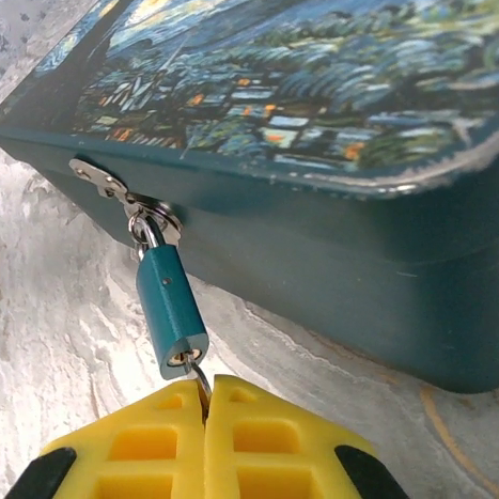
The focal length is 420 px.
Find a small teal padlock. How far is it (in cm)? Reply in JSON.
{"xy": [168, 300], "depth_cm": 9.2}
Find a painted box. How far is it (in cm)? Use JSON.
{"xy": [337, 138], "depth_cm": 5.7}
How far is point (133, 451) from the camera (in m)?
0.073
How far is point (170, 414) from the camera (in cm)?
7.5
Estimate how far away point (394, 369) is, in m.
0.110
